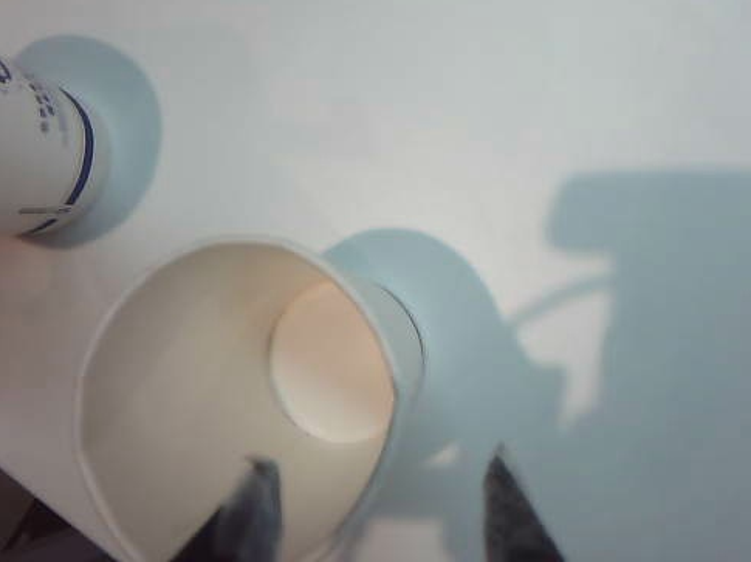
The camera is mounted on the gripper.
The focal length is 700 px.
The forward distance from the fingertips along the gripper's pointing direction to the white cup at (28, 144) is 4.5 inches.
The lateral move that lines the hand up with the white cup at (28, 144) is 4.5 inches to the left.
